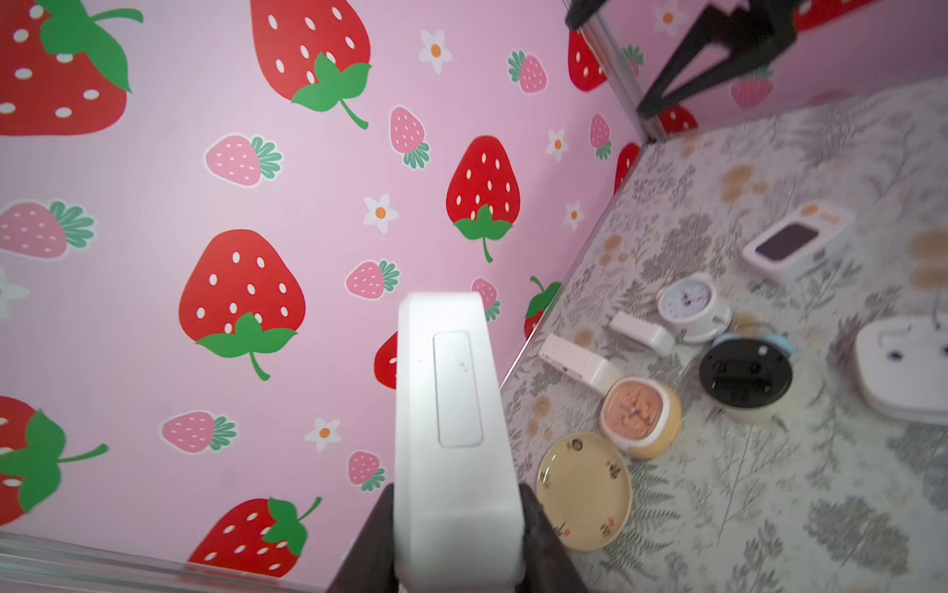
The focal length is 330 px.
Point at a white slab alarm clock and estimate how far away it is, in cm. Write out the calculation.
Position in the image: (811, 235)
Edge pixels: (786, 216), (816, 264)
Span in pixels = √((816 − 786)² + (264 − 216)²) = 57 px
Real span ≈ 7.2 cm
Depth = focal length × real span / span in pixels = 330 × 7.2 / 57 = 41.7 cm
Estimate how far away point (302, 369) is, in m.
0.527
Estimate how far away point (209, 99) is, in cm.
43.9
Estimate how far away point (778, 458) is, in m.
0.366
